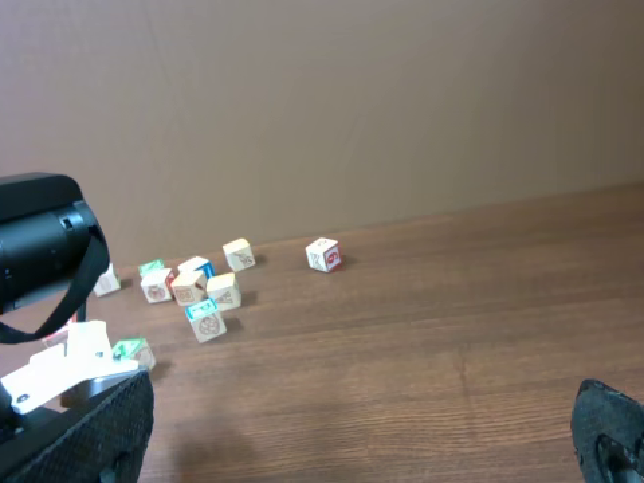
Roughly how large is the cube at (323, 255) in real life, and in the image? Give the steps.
True span ≈ 4.2 cm
Endpoints: (319, 238), (327, 272)
Apparent span = sqrt((327 - 319)^2 + (272 - 238)^2) = 35 px
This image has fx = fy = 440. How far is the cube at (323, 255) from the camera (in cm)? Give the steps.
Distance from the camera = focal length * true span / apparent span = 440 * 4.2 / 35 = 52.8 cm
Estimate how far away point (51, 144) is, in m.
0.578
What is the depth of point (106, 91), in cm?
54.9
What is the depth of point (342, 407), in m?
0.337
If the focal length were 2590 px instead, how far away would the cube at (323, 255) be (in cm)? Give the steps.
Distance from the camera = focal length * true span / apparent span = 2590 * 4.2 / 35 = 310.8 cm
